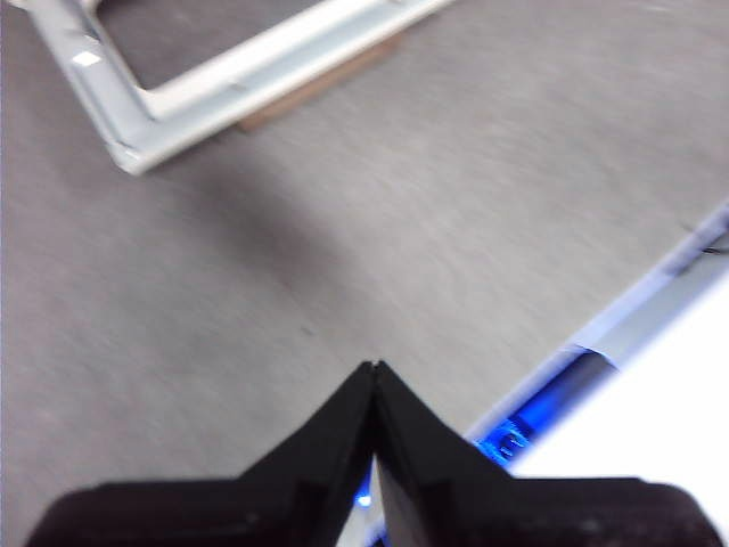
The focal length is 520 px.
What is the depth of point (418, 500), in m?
0.072
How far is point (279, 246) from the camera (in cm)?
34.5
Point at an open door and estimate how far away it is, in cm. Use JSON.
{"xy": [171, 97], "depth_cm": 32.0}
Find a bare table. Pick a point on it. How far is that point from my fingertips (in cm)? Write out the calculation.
Where the fingertips would meet: at (377, 398), depth: about 12.3 cm
Bare table: at (342, 251), depth: about 34.5 cm
Ahead = object depth - fingertip depth = 34.5 - 12.3 = 22.2 cm
Right of the fingertips: about -2.2 cm
Down from the fingertips: about -4.5 cm
Total distance = sqrt(ahead^2 + right^2 + down^2) = sqrt(22.2^2 + (-2.2)^2 + (-4.5)^2) = 22.8 cm
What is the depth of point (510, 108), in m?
0.376
